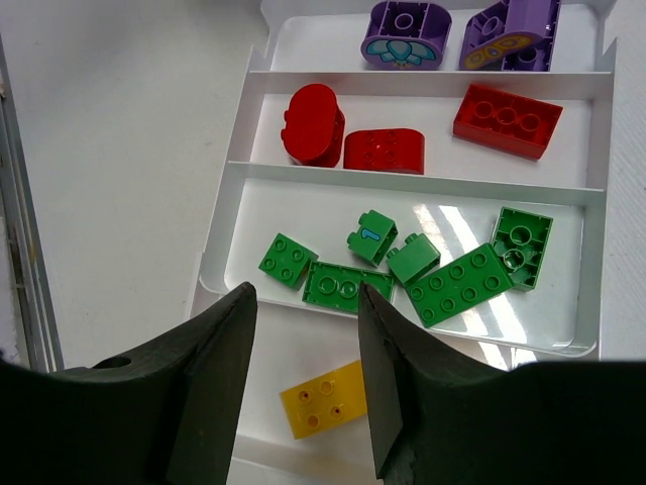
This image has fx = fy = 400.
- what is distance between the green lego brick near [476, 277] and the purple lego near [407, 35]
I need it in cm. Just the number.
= 18.4
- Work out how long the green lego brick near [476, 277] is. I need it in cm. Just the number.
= 6.3
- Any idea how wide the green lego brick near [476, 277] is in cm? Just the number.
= 3.0
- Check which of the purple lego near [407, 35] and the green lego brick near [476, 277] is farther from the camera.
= purple lego
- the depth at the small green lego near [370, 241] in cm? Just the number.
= 27.0
